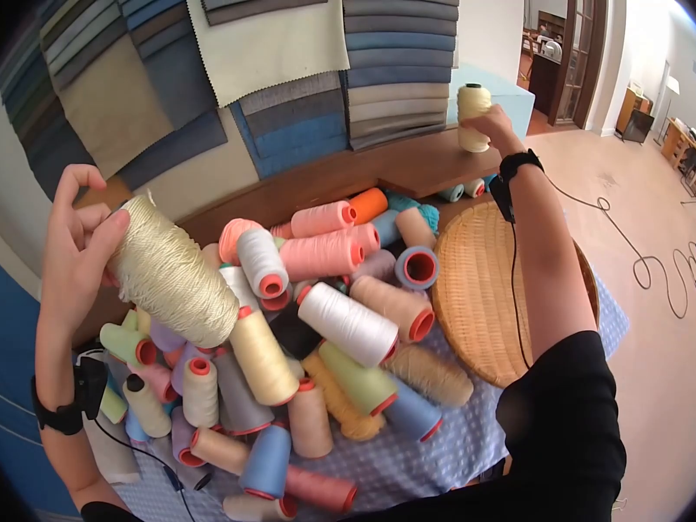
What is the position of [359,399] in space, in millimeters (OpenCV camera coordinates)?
(12, 158, 275)

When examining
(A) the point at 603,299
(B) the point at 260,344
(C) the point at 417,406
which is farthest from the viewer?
(A) the point at 603,299

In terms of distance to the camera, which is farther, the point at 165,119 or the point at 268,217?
the point at 268,217

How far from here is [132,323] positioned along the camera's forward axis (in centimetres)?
35.7

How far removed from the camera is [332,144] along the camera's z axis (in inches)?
19.80

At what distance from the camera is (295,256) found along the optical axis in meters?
0.338

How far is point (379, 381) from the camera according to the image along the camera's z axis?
26.7 cm

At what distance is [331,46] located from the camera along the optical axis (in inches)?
12.50

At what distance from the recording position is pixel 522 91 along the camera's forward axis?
0.609 m

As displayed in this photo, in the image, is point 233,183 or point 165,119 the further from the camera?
point 233,183

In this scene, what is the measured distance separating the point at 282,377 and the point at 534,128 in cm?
368.4

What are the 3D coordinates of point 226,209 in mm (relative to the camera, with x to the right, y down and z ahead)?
(-237, -100, 478)

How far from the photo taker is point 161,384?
0.293 m

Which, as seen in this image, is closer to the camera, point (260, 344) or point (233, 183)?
point (260, 344)

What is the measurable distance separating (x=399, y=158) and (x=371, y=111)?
0.372 ft

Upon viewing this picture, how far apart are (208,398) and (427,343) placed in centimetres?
31.0

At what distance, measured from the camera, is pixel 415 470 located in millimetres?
265

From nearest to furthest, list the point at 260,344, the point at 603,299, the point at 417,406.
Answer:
1. the point at 260,344
2. the point at 417,406
3. the point at 603,299

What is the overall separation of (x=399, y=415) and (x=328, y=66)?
523 millimetres

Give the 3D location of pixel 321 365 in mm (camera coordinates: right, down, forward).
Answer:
(-33, 128, 308)

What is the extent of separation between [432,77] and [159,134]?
1.670 feet

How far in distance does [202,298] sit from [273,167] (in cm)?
40.1

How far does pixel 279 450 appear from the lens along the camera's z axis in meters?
0.259
